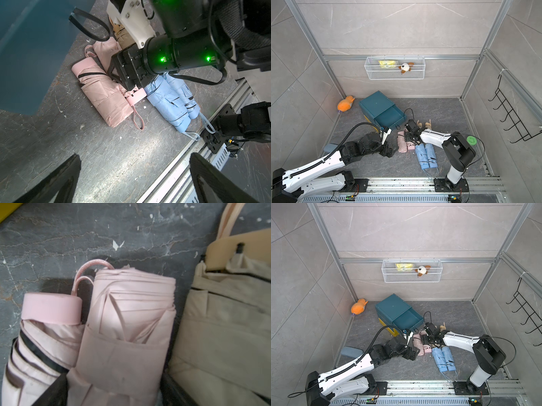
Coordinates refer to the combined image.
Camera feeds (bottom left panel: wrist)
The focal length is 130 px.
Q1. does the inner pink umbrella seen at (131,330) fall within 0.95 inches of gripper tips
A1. nope

